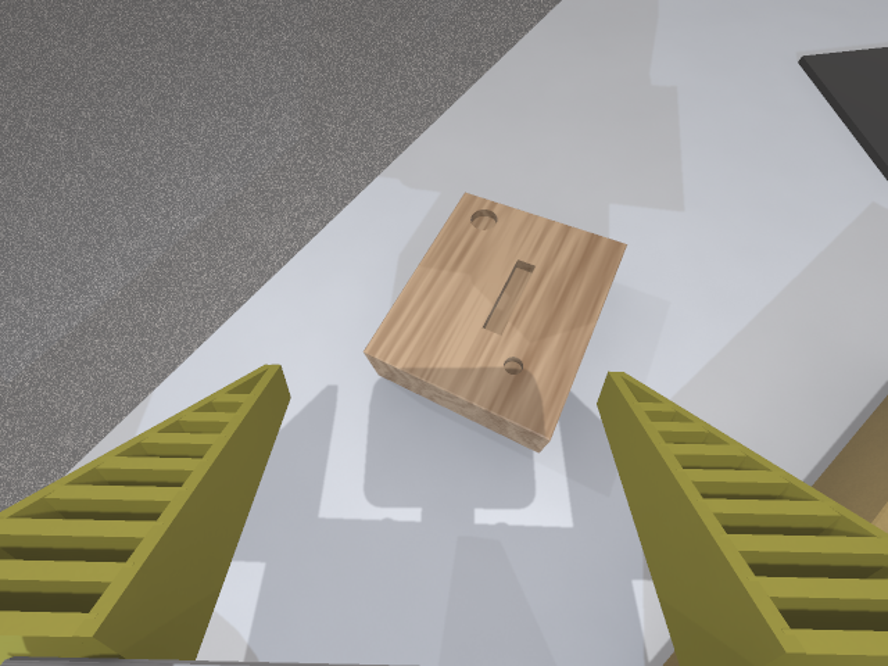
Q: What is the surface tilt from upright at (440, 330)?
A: 90 deg.
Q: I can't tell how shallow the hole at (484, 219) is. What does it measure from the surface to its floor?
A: 0.4 cm.
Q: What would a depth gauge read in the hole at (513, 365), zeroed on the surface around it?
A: 0.4 cm.
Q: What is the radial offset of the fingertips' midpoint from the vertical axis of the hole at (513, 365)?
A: 2.7 cm.
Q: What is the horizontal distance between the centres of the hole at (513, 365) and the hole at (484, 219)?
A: 6.5 cm.
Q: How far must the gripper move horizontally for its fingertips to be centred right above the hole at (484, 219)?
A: 8.1 cm.
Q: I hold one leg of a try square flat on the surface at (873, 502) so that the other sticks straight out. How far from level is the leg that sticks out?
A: 0 deg.
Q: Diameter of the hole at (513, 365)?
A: 0.7 cm.
